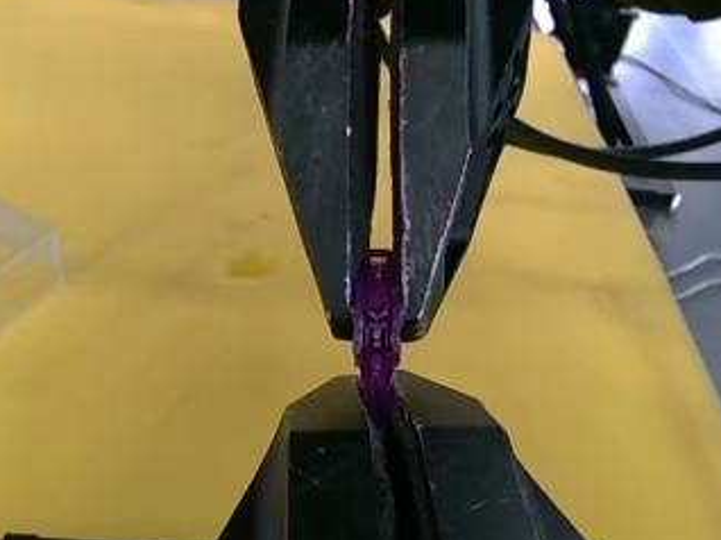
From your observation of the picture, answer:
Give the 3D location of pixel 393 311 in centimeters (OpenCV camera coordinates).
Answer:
(0.3, 0.4, 9.0)

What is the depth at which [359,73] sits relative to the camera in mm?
104

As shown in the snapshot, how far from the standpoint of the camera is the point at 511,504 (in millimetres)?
69

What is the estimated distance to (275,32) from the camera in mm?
110

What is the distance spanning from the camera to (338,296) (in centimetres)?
9.2

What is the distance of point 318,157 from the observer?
9.9 centimetres

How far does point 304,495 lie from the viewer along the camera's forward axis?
0.068 metres

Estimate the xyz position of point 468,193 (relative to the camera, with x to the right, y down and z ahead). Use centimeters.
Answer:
(1.1, -0.8, 9.7)

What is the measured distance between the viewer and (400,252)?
0.093m

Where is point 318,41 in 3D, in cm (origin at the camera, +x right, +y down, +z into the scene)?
(-0.5, -2.7, 10.7)

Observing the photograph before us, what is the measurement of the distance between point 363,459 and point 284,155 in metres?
0.043

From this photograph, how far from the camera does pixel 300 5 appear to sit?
0.111 m

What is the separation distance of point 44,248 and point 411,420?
0.241 metres

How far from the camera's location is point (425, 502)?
69 millimetres
